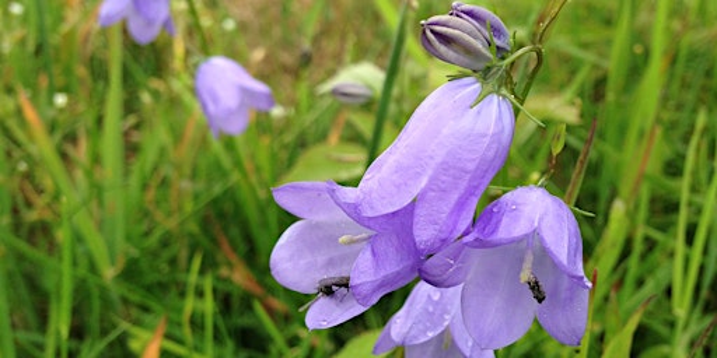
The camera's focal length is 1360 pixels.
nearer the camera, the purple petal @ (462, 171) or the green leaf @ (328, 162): the purple petal
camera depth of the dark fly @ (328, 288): 170 mm
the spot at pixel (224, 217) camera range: 309 mm
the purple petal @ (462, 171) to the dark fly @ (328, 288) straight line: 22 mm
